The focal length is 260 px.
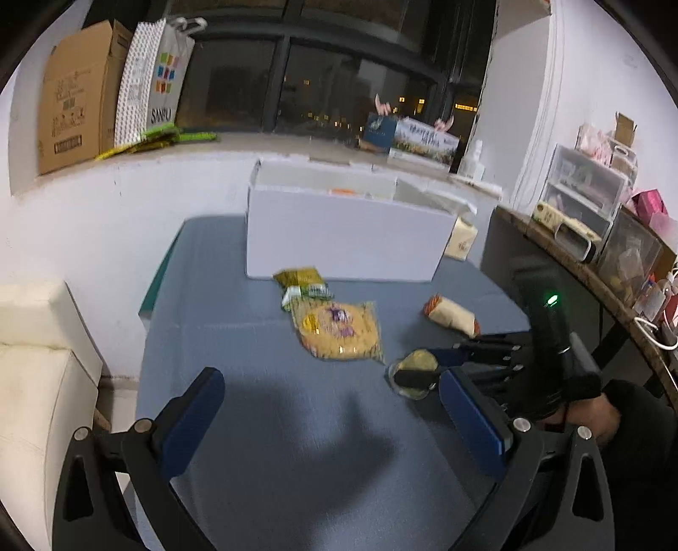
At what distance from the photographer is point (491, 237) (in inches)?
30.07

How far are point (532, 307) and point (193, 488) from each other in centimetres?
25.4

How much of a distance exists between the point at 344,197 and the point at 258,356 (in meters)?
0.19

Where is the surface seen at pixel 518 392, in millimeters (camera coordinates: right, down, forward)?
(125, 67, 136)

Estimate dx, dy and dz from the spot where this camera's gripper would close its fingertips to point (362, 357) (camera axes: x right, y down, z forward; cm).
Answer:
(2.7, 2.7, 11.7)

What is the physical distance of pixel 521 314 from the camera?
39.6 centimetres

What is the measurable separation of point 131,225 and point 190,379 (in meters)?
0.42

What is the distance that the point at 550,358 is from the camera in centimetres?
12.4

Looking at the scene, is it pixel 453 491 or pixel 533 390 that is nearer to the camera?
pixel 533 390

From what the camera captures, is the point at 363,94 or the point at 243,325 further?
the point at 363,94

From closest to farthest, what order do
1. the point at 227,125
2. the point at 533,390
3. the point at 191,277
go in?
the point at 533,390
the point at 191,277
the point at 227,125

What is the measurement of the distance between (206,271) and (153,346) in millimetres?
136

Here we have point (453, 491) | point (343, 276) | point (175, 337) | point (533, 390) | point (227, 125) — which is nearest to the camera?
point (533, 390)

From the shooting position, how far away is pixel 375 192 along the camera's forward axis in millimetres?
495

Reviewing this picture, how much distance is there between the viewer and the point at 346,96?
2.724 ft

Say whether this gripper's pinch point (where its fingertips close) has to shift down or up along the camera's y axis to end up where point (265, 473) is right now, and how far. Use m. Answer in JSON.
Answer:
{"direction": "down", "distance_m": 0.093}

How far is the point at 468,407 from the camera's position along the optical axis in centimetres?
8.1

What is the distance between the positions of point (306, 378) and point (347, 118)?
104.1 cm

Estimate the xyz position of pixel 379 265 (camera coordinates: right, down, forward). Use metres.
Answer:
(0.062, -0.039, 0.359)

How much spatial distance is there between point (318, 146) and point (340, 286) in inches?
19.50

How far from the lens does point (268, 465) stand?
0.15 m

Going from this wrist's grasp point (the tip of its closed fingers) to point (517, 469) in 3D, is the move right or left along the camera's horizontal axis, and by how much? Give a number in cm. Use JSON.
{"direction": "right", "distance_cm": 5.0}

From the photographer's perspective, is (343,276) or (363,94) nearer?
(343,276)

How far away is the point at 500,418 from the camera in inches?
2.64

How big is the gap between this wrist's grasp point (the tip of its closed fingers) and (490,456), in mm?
88

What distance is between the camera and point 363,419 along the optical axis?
0.20 m

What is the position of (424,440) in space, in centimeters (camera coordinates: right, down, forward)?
(7.8, 12.7, 19.1)
